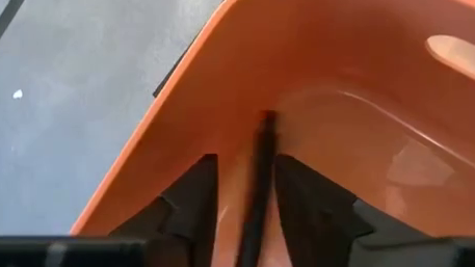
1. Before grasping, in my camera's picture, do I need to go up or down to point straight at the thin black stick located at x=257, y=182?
down
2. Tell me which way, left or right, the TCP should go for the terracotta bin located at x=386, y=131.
right
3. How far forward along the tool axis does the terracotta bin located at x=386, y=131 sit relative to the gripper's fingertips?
3.4 cm
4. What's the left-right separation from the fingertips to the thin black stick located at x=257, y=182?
right: 0.5 cm
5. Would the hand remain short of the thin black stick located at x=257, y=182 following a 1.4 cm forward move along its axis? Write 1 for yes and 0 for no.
1
